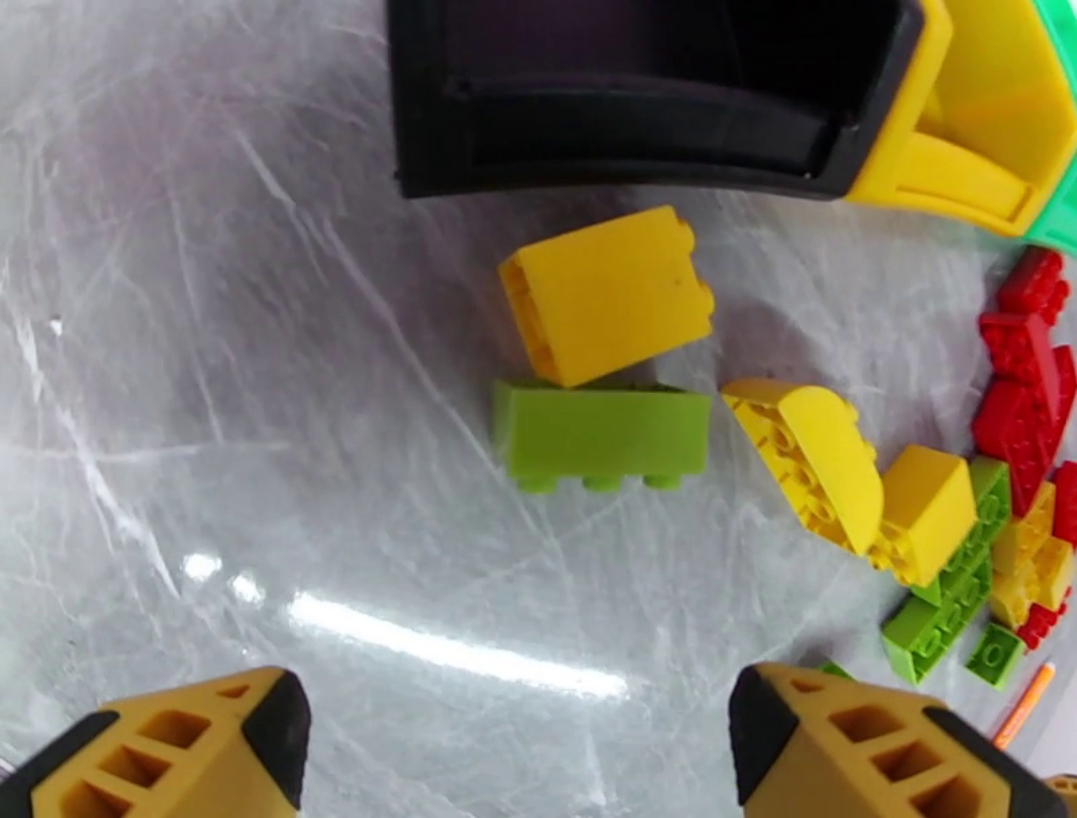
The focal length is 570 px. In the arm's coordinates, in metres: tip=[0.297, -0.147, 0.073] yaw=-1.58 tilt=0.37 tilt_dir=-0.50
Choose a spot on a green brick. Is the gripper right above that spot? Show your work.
Green brick: pixel (603, 433)
Where the gripper would land: (484, 557)
Gap right in the image ≈ 0.023 m
Gap up in the image ≈ 0.040 m
Image right, in the arm's axes = (cos(yaw), sin(yaw)) = (cos(-1.58), sin(-1.58)) = (-0.009, -1.000)
Image up, in the arm's axes = (-sin(yaw), cos(yaw)) = (1.000, -0.009)
Move = gap right · image right + gap up · image up = 0.023 · (-0.009, -1.000) + 0.040 · (1.000, -0.009) = (0.040, -0.023) m
Goal = tip + move = (0.297, -0.147) + (0.040, -0.023) = (0.337, -0.170) m
Distance to move = √(0.040² + (-0.023)²) = 0.046 m
Lined up (within 0.02 m)? 0.046 ≥ 0.02, so no
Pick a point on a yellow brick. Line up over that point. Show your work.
Yellow brick: pixel (606, 293)
Where the gripper would land: (484, 557)
Gap right in the image ≈ 0.022 m
Gap up in the image ≈ 0.071 m
Image right, in the arm's axes = (cos(yaw), sin(yaw)) = (cos(-1.58), sin(-1.58)) = (-0.009, -1.000)
Image up, in the arm's axes = (-sin(yaw), cos(yaw)) = (1.000, -0.009)
Move = gap right · image right + gap up · image up = 0.022 · (-0.009, -1.000) + 0.071 · (1.000, -0.009) = (0.071, -0.023) m
Goal = tip + move = (0.297, -0.147) + (0.071, -0.023) = (0.368, -0.170) m
Distance to move = √(0.071² + (-0.023)²) = 0.075 m
Lined up to begin with (within 0.02 m)? 0.075 ≥ 0.02, so no
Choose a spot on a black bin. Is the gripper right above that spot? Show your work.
Black bin: pixel (646, 96)
Where the gripper would land: (484, 557)
Gap right in the image ≈ 0.028 m
Gap up in the image ≈ 0.114 m
Image right, in the arm's axes = (cos(yaw), sin(yaw)) = (cos(-1.58), sin(-1.58)) = (-0.009, -1.000)
Image up, in the arm's axes = (-sin(yaw), cos(yaw)) = (1.000, -0.009)
Move = gap right · image right + gap up · image up = 0.028 · (-0.009, -1.000) + 0.114 · (1.000, -0.009) = (0.114, -0.029) m
Goal = tip + move = (0.297, -0.147) + (0.114, -0.029) = (0.411, -0.176) m
Distance to move = √(0.114² + (-0.029)²) = 0.118 m
Lined up (within 0.02 m)? 0.118 ≥ 0.02, so no
